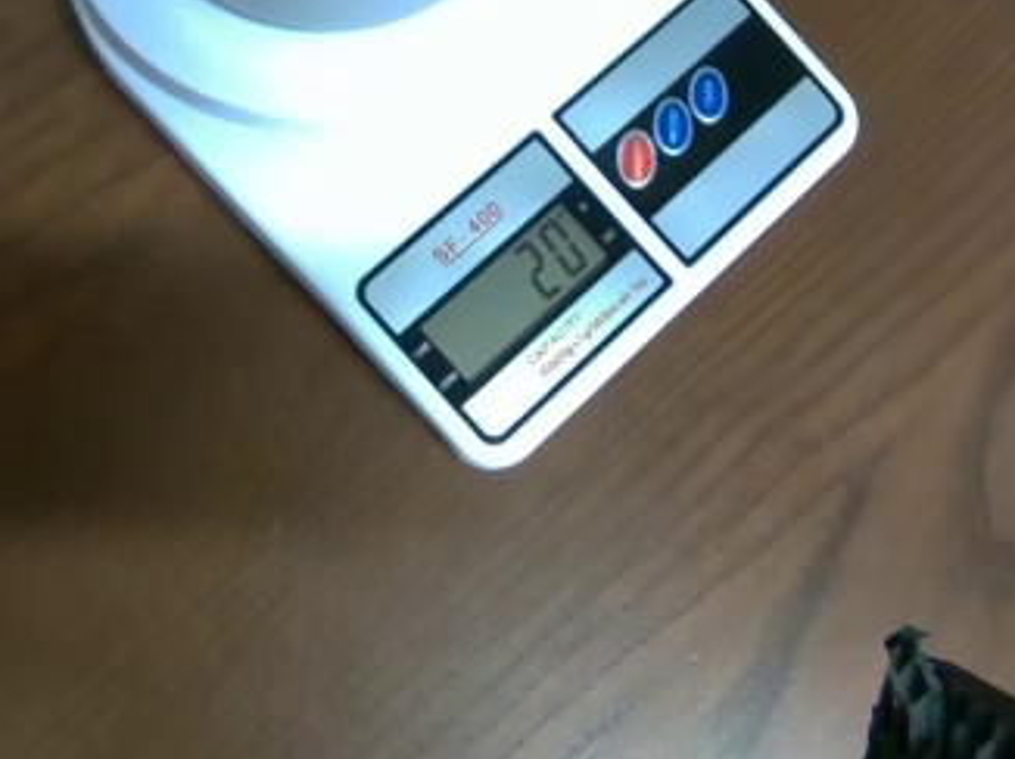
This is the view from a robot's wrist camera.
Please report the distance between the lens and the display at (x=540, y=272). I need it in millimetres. approximately 268 millimetres
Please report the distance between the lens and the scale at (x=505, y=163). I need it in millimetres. approximately 271 millimetres
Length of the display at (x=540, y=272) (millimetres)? approximately 50 millimetres
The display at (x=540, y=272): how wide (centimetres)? approximately 2.0 centimetres
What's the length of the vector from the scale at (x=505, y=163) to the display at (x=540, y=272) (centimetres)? approximately 3.1 centimetres
